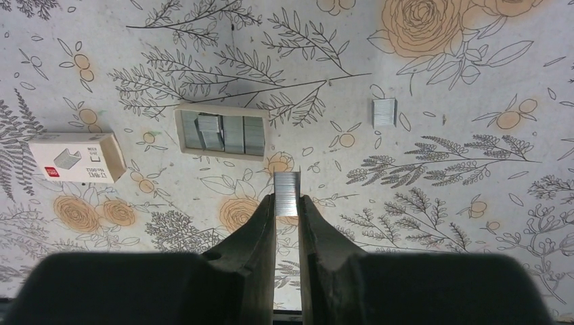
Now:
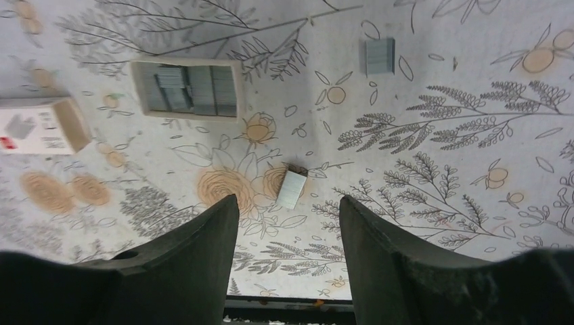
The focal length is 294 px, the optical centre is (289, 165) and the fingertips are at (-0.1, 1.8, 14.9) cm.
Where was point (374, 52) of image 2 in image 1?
[380, 108]
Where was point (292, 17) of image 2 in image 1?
[314, 78]
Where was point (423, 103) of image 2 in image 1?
[418, 148]
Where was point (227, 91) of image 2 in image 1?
[256, 135]
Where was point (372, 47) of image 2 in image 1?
[378, 104]
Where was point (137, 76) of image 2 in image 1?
[179, 121]
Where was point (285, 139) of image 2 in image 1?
[302, 174]
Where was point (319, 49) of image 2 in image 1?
[335, 104]
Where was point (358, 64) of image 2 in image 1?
[366, 117]
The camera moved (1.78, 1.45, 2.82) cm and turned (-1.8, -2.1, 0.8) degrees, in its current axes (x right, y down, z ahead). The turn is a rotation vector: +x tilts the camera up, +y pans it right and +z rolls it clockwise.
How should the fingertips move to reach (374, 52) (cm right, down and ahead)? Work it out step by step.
In image 1: (380, 108)
Lens distortion: small
Without the rotation = (380, 108) rotated by (1.8, 2.1, -0.8) degrees = (392, 96)
Parallax in y = 96 − 52 = 44 px
Pixels from centre = 96 − 165 = -69 px
Depth = (focal length × move down − pixels from centre × move ahead) ÷ parallax = (294 × 1.45 − (-69) × 2.82) ÷ 44 = (426.3 − (-194.58)) ÷ 44 = 620.88 ÷ 44 = 14.1 cm
Right of the camera = (x − centre x) × depth ÷ focal length = (374 − 289) × 14.1 ÷ 294 = 4.1 cm
Down from the camera = (y − centre y) × depth ÷ focal length = (52 − 165) × 14.1 ÷ 294 = -5.4 cm
Offset = (right, down, depth) − fingertips = (4.1, -5.4, 14.1) − (-0.1, 1.8, 14.9) = (4.2, -7.2, -0.8) cm
Between the fingers? no
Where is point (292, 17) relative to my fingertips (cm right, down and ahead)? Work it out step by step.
In image 1: (314, 78)
Lens distortion: small
Without the rotation = (314, 78) rotated by (1.8, 2.1, -0.8) degrees = (324, 67)
Parallax in y = 67 − 17 = 50 px
Pixels from centre = 67 − 165 = -98 px
Depth = (focal length × move down − pixels from centre × move ahead) ÷ parallax = (294 × 1.45 − (-98) × 2.82) ÷ 50 = (426.3 − (-276.36)) ÷ 50 = 702.66 ÷ 50 = 14.1 cm
Right of the camera = (x − centre x) × depth ÷ focal length = (292 − 289) × 14.1 ÷ 294 = 0.1 cm
Down from the camera = (y − centre y) × depth ÷ focal length = (17 − 165) × 14.1 ÷ 294 = -7.1 cm
Offset = (right, down, depth) − fingertips = (0.1, -7.1, 14.1) − (-0.1, 1.8, 14.9) = (0.2, -8.9, -0.8) cm
Between the fingers? no
